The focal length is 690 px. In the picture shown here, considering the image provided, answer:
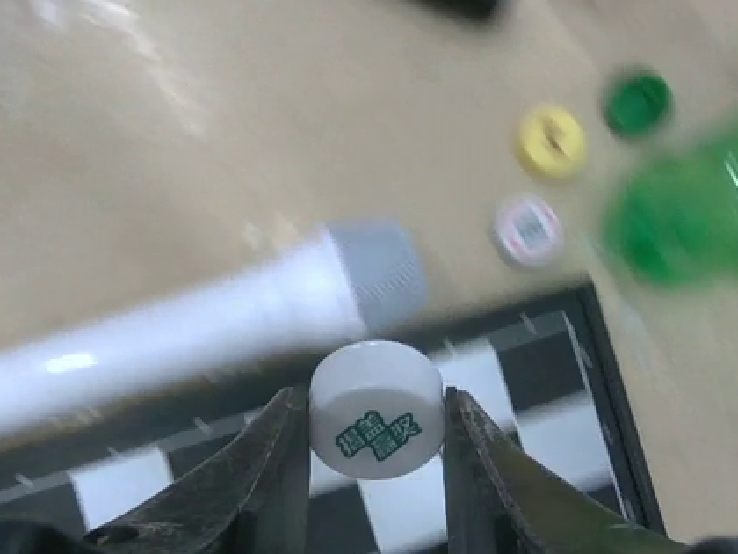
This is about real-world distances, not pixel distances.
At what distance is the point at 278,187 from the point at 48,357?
117mm

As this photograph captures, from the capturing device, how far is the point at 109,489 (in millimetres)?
269

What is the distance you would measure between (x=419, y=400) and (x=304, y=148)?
20.1 cm

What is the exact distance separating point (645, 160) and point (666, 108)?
1.03 inches

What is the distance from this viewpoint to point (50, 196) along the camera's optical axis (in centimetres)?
29.5

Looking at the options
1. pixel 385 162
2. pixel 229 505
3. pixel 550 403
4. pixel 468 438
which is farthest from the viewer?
pixel 385 162

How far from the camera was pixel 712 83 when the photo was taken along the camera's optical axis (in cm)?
33.6

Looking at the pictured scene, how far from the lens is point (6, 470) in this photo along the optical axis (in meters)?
0.27

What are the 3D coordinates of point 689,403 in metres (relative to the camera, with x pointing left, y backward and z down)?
(-0.154, -0.324, 0.061)

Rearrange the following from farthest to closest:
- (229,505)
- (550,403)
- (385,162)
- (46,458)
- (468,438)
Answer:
1. (385,162)
2. (550,403)
3. (46,458)
4. (468,438)
5. (229,505)

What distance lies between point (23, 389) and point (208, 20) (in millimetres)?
173

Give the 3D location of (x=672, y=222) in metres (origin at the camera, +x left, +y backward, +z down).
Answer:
(-0.118, -0.267, -0.021)

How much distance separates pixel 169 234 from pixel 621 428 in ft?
0.70

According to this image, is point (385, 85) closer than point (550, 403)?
No

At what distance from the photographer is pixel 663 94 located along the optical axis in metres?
0.33

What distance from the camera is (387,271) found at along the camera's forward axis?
0.27 metres

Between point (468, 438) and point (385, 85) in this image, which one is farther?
point (385, 85)

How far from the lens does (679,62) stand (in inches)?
13.21

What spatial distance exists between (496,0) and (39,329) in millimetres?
241

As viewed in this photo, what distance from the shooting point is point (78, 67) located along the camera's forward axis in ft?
0.99

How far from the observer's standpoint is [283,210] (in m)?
0.31

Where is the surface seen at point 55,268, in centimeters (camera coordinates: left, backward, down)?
(13.2, -29.3, -0.3)
